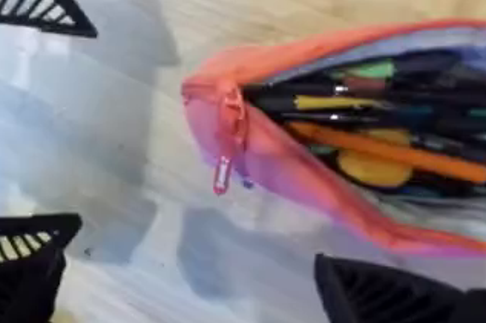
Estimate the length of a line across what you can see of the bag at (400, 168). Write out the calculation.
Actual span ≈ 10.9 cm
Endpoints: (397, 249), (407, 24)
Apparent span = sqrt((407 - 397)^2 + (249 - 24)^2) = 225 px
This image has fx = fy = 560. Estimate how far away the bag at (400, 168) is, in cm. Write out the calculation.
Depth = focal length * actual span / apparent span = 560 * 10.9 / 225 = 27.1 cm
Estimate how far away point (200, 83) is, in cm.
29.7
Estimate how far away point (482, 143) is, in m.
0.309
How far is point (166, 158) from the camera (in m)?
0.392
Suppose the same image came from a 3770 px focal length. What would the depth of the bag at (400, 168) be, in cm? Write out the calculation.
Depth = focal length * actual span / apparent span = 3770 * 10.9 / 225 = 182.6 cm
